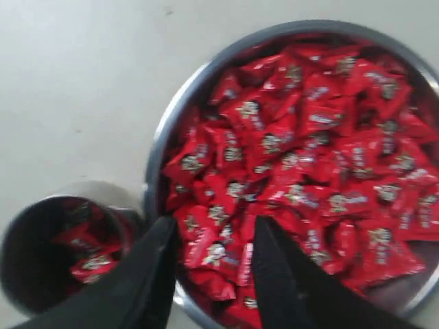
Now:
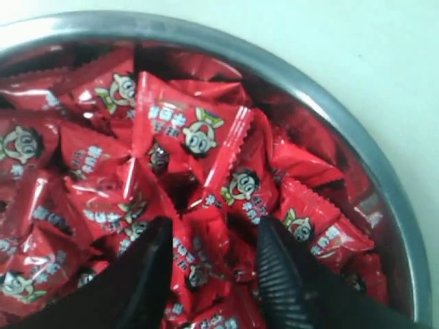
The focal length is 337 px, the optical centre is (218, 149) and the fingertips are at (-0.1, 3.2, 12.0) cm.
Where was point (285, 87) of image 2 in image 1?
[425, 77]
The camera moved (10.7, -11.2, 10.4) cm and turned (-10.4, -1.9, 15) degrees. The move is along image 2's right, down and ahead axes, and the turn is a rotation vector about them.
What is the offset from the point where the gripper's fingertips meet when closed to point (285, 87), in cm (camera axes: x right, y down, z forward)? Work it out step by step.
Match in image 1: (425, 77)
Lens distortion: small
With the camera's turn undone = (425, 77) rotated by (10.4, 1.9, -15) degrees = (420, -51)
Shift in y = -51 - 87 = -138 px
Pixels from centre = -51 - 149 = -200 px
Depth = (focal length * move down - pixels from centre * move ahead) / shift = (337 * (-11.2) - (-200) * 10.4) / (-138) = (-3774.4 - (-2080)) / (-138) = -1694.4 / (-138) = 12.3 cm
Right of the camera = (x - centre x) * depth / focal length = (285 - 218) * 12.3 / 337 = 2.4 cm
Down from the camera = (y - centre y) * depth / focal length = (87 - 149) * 12.3 / 337 = -2.3 cm
Offset = (right, down, depth) - fingertips = (2.4, -2.3, 12.3) - (-0.1, 3.2, 12.0) = (2.5, -5.5, 0.3) cm
Would the fingertips close on that exact spot? no
